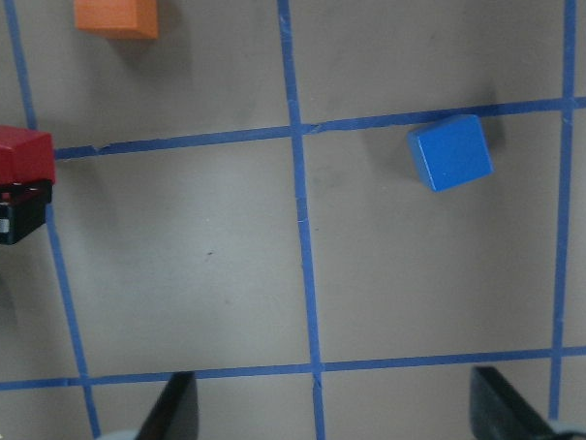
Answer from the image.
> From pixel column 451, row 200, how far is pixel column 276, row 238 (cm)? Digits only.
16.6
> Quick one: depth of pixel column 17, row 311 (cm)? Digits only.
46.6
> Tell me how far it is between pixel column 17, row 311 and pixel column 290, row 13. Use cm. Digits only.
39.9
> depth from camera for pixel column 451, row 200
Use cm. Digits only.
41.0
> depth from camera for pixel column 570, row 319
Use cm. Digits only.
42.9
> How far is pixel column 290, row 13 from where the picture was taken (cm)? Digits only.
38.3
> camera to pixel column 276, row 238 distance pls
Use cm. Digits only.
43.0
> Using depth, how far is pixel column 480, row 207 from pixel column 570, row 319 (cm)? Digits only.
14.4
